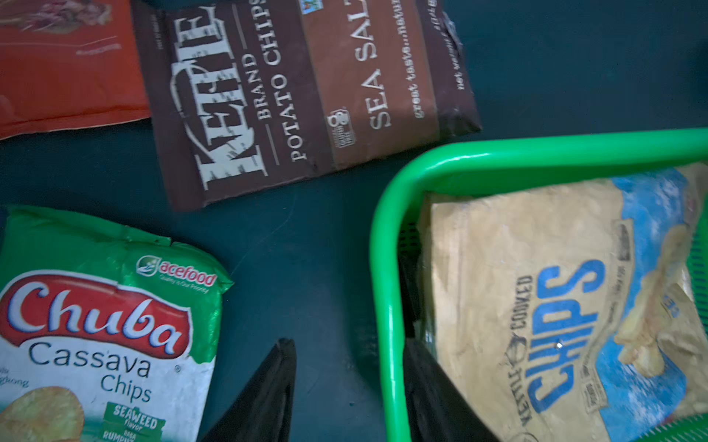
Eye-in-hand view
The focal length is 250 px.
- How far does the camera sit from point 236,24 (meters)?
- 0.208 m
- Give me the depth of point 200,78. (in meters)
- 0.209 m
- What's the depth to point 551,217 (meters)?
- 0.154 m
- How far away from the viewer does point 311,233 sit (meters)?
- 0.240 m
- Give me the range from the camera to point 340,73. (in meters)
- 0.220 m
- How far off is point 629,305 from whoever took this picture (meters)?
- 0.184 m
